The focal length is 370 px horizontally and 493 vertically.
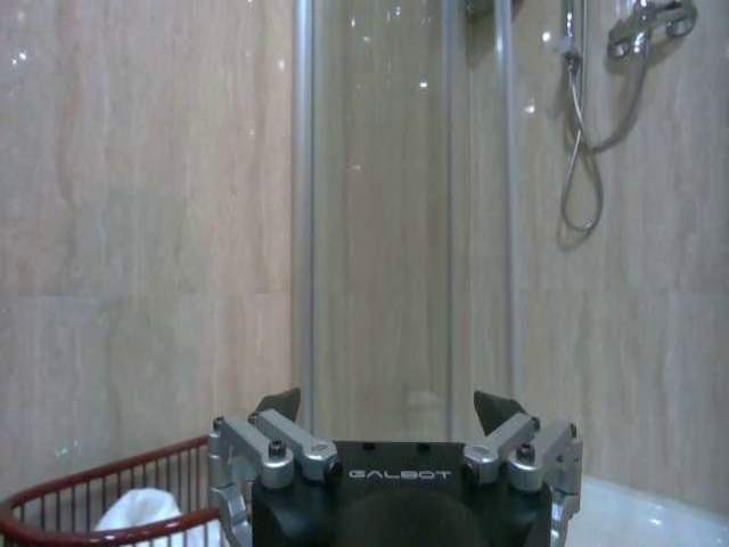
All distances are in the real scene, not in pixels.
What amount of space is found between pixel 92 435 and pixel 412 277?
21.17 inches

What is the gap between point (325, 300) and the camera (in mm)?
791

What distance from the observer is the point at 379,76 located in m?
0.697

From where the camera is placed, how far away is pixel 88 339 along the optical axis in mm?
560

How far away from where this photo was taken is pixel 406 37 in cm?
64.9

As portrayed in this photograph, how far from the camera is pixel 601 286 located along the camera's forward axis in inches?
44.86

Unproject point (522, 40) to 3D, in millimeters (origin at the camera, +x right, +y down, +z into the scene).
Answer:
(497, -580, 1187)

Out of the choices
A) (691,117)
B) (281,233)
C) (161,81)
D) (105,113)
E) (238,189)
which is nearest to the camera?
(105,113)

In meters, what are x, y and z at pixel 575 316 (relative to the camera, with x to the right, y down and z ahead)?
(0.668, 0.091, 1.184)

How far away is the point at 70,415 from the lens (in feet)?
1.783

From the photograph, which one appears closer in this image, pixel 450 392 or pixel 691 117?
pixel 450 392

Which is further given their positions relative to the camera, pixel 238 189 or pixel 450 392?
pixel 238 189

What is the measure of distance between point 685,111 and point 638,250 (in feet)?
1.004

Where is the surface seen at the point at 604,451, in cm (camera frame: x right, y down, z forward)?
(72.2, 39.9, 112.1)

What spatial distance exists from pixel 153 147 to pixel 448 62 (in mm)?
505

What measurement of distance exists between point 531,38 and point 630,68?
0.323m

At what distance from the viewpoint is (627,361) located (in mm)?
1090

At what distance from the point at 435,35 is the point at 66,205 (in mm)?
604

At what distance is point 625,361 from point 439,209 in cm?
86.5

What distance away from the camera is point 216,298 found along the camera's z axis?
0.697 m

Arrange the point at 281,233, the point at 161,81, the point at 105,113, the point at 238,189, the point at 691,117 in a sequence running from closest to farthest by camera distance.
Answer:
the point at 105,113 < the point at 161,81 < the point at 238,189 < the point at 281,233 < the point at 691,117

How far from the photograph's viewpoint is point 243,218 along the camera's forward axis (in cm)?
73.5
